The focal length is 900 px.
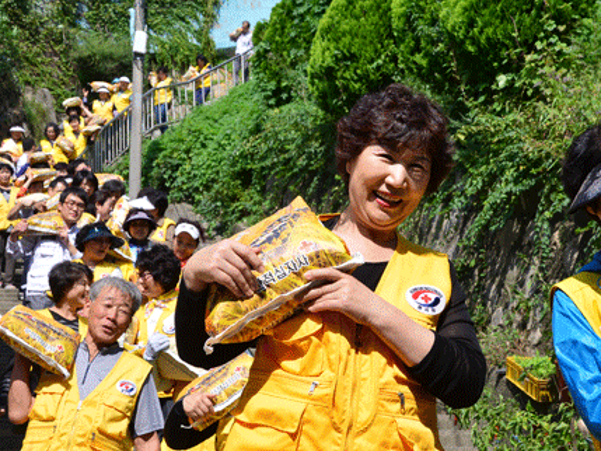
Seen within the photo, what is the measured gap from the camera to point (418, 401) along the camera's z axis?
101 inches

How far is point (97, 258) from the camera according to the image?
23.4 ft

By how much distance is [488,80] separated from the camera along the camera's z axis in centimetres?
871

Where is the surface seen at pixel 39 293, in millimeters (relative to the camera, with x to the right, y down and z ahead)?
(-2286, 595, 8073)

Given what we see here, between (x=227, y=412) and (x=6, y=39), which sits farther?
(x=6, y=39)

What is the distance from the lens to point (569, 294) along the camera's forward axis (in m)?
2.76

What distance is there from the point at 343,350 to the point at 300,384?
151 mm

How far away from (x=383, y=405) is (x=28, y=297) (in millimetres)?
6041

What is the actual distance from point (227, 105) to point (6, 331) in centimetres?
1528

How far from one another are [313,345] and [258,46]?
14.3 meters

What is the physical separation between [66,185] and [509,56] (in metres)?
5.65

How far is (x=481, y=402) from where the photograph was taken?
7.35 metres

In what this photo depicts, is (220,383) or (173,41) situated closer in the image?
(220,383)

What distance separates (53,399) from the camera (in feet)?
15.0

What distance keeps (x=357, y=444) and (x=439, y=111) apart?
1.09 meters

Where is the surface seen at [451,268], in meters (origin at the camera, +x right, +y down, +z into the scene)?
(0.48, 0.14, 2.84)

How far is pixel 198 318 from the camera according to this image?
2.66 m

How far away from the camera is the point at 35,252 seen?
866cm

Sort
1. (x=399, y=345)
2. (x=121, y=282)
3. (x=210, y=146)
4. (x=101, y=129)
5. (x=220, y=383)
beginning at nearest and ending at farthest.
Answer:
1. (x=399, y=345)
2. (x=220, y=383)
3. (x=121, y=282)
4. (x=210, y=146)
5. (x=101, y=129)

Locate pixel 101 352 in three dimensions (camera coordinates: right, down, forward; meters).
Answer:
(-1.03, 0.66, 4.78)

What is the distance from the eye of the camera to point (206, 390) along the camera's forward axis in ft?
12.8

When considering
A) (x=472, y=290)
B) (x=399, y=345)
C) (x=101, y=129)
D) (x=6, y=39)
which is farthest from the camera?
(x=6, y=39)

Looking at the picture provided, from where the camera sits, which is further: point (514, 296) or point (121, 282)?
point (514, 296)
